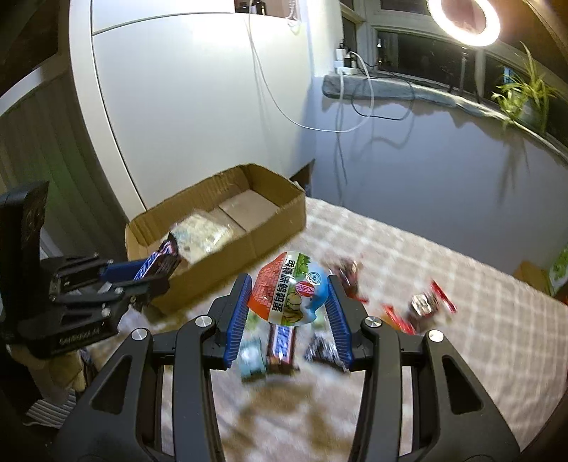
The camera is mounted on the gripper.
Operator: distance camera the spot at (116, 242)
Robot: roughly 0.404 m
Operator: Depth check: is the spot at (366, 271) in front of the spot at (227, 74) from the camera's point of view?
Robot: yes
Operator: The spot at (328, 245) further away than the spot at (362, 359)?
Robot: yes
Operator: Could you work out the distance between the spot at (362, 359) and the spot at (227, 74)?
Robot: roughly 0.507 m
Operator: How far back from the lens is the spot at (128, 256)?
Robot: roughly 0.240 m
